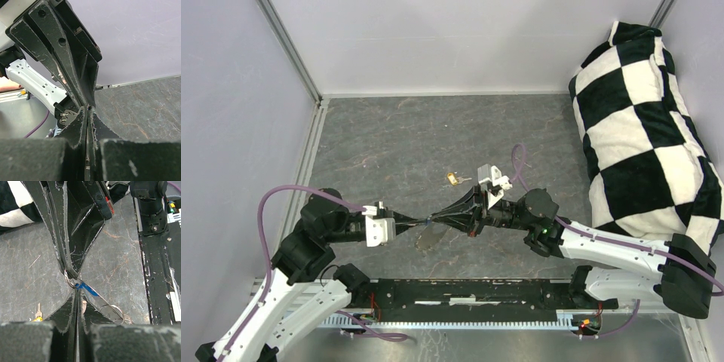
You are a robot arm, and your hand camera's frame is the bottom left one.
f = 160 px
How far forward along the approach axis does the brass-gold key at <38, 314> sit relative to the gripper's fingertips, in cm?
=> 14 centimetres
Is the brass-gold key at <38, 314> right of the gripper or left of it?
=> left
